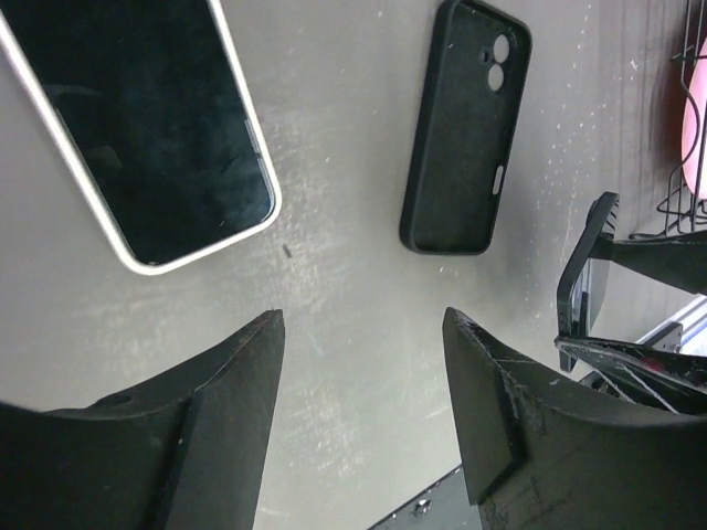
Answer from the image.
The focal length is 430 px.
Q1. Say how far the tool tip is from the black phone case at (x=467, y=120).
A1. 18.0cm

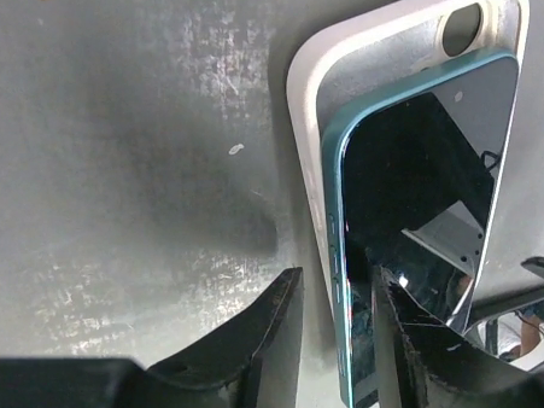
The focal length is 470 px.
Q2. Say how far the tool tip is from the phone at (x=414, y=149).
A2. 4.8cm

